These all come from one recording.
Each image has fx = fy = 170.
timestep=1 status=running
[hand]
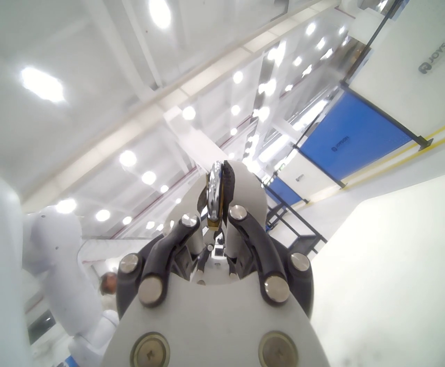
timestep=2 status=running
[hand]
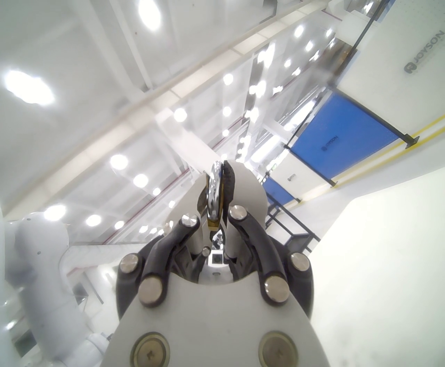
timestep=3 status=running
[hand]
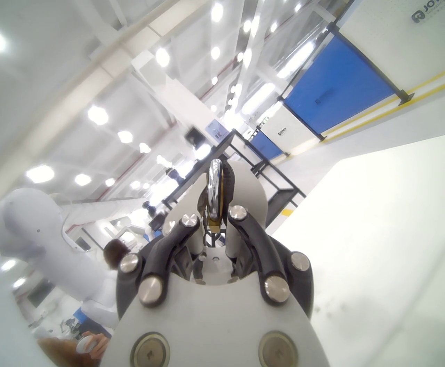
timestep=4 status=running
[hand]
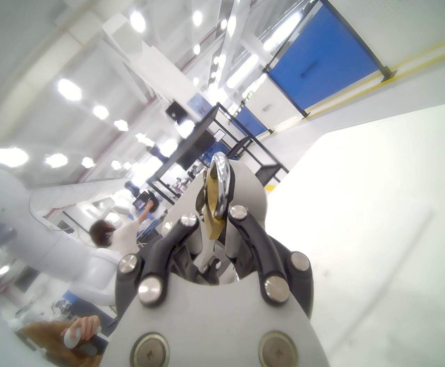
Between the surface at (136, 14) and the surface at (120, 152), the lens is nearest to the surface at (136, 14).
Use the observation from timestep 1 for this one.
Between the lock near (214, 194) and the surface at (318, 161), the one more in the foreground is the lock near (214, 194).
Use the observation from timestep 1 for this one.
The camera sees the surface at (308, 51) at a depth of 3.0 m.
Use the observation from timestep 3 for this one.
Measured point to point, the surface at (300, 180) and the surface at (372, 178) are 2.5 m apart.
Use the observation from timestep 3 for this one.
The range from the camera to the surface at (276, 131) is 4.0 m.
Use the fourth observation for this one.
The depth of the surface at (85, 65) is 2.0 m.
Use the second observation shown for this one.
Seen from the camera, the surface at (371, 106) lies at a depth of 1.8 m.
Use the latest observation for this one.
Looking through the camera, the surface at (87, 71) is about 2.1 m away.
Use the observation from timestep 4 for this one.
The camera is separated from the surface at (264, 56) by 3.7 m.
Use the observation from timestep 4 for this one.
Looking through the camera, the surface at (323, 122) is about 2.4 m away.
